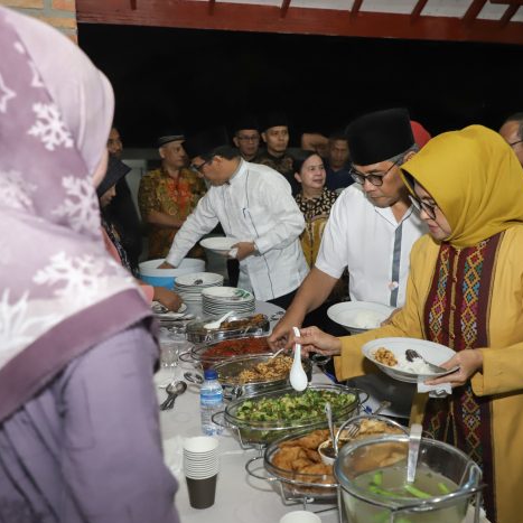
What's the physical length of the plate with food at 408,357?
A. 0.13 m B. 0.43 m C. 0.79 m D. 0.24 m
D.
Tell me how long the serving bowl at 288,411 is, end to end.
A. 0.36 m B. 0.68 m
A.
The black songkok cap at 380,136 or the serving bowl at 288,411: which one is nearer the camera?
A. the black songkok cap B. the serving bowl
B.
